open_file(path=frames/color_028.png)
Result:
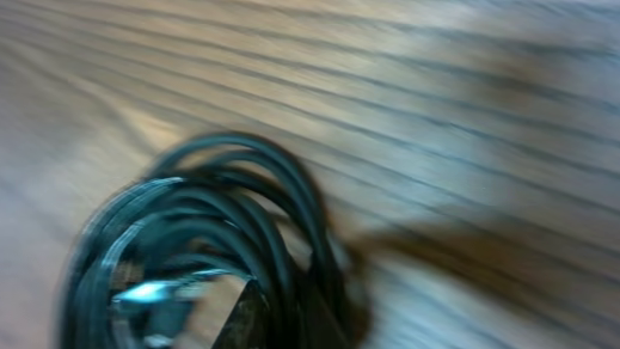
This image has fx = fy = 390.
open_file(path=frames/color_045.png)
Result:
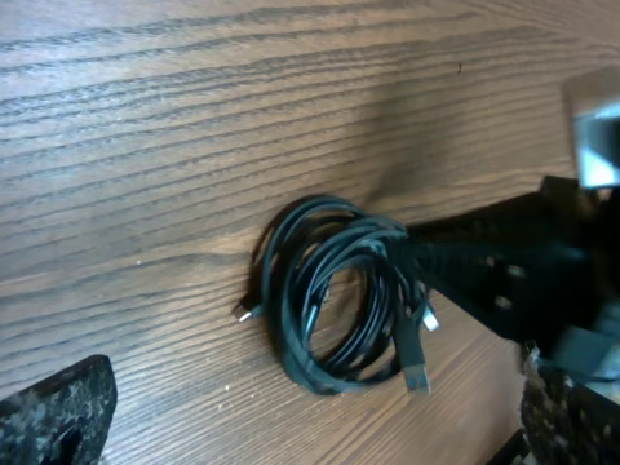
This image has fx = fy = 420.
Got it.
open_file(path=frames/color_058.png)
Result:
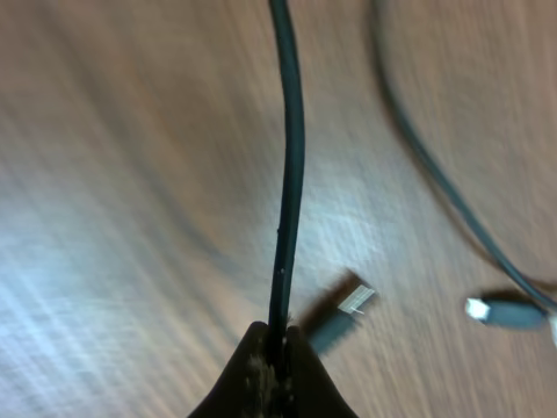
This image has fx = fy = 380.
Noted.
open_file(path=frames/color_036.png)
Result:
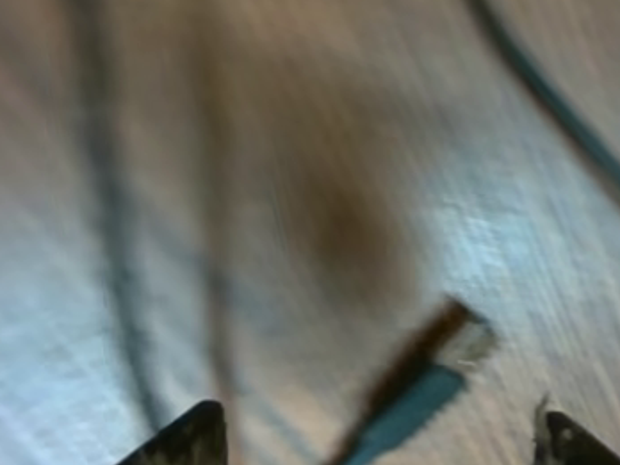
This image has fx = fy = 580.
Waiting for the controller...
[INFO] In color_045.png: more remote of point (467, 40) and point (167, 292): Point (467, 40)
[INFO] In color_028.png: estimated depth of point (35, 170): 7.4 inches
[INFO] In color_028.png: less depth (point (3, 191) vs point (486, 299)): Point (486, 299)
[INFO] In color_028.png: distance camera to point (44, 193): 7.4 inches
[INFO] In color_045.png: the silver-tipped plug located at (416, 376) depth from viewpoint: 10.7 inches
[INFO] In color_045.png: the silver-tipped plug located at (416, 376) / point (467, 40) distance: 9.2 inches
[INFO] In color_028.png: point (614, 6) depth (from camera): 3.3 inches
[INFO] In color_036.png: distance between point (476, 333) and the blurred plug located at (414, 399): 0.9 inches
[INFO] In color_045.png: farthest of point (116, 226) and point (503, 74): Point (503, 74)
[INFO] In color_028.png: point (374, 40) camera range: 4.3 inches
